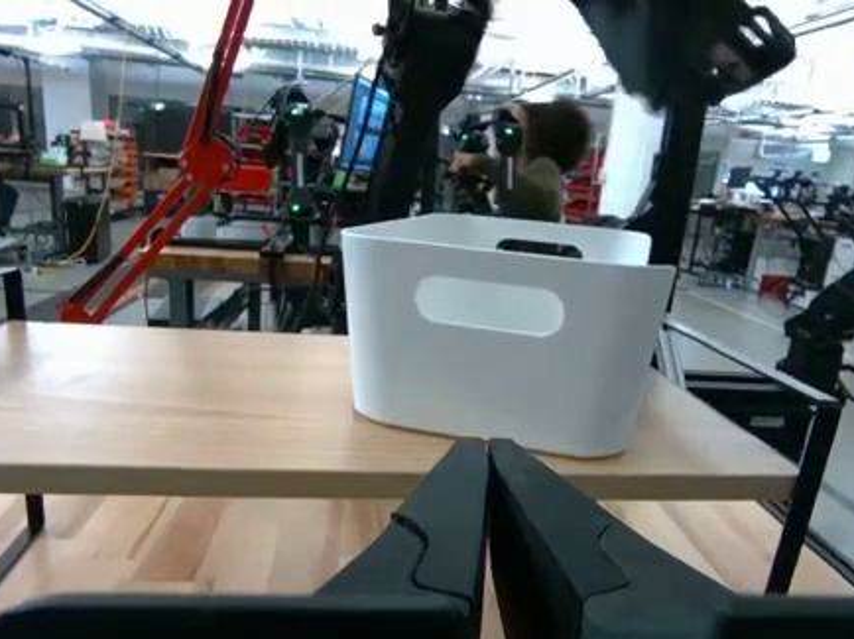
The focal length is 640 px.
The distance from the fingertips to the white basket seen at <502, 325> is 167 mm.
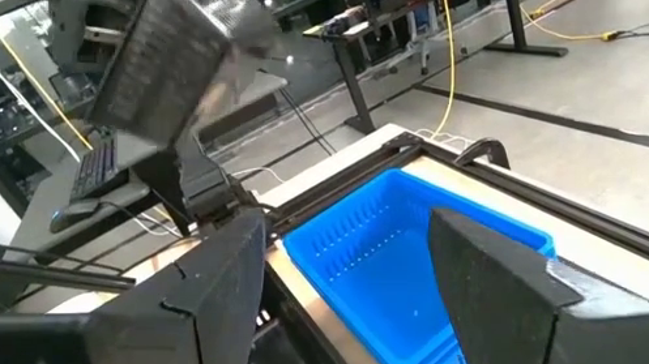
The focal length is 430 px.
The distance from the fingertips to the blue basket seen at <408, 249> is 260 mm.
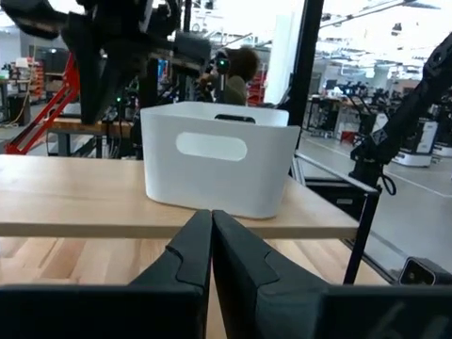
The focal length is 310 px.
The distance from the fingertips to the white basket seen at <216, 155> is 147 mm.
